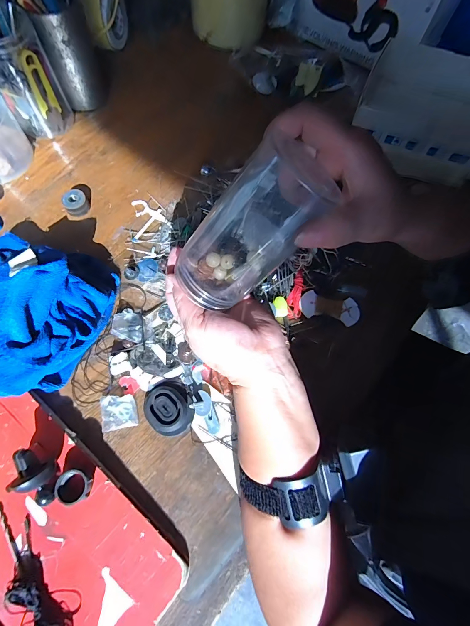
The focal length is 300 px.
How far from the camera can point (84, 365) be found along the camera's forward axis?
1.044 feet

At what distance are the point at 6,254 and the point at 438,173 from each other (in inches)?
21.37

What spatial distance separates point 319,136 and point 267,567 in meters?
0.295

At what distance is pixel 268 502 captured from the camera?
21.8cm

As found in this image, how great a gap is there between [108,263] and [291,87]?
14.79 inches

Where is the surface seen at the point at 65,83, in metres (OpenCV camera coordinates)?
(-0.228, -0.309, 0.405)

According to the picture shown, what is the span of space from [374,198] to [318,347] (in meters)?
0.172

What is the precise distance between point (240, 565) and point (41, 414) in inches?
8.94

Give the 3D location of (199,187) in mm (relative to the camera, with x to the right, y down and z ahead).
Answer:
(-47, -166, 400)

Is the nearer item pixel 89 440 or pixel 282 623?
pixel 282 623

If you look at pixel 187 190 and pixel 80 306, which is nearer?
pixel 80 306

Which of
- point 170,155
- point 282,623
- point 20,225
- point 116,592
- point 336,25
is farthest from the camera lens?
point 336,25

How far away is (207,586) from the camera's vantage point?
25.2cm

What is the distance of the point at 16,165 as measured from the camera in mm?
392

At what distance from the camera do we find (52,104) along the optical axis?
15.49 inches

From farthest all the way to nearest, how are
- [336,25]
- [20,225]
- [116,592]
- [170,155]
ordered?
[336,25]
[170,155]
[20,225]
[116,592]

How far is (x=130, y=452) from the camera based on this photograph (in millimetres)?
290

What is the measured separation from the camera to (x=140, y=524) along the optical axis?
10.19 inches

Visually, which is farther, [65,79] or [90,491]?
[65,79]

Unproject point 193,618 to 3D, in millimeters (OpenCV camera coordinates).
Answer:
(-34, 246, 243)

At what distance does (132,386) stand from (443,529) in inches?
10.70

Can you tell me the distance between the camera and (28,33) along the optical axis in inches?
13.43

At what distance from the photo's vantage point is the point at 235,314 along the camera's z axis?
250 mm
